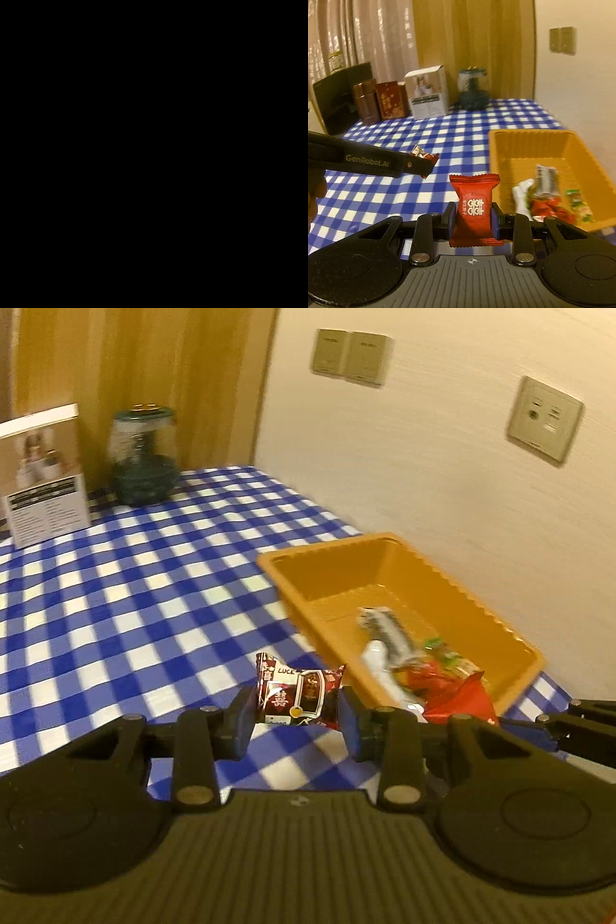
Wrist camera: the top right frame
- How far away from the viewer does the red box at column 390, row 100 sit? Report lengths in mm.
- approx. 658 millimetres
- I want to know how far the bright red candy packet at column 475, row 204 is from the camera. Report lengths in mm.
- approx. 127 millimetres
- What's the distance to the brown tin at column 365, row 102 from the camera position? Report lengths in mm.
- approx. 643 millimetres
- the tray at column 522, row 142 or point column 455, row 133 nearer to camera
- the tray at column 522, row 142
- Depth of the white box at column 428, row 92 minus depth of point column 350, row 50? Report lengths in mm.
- approx. -615 millimetres
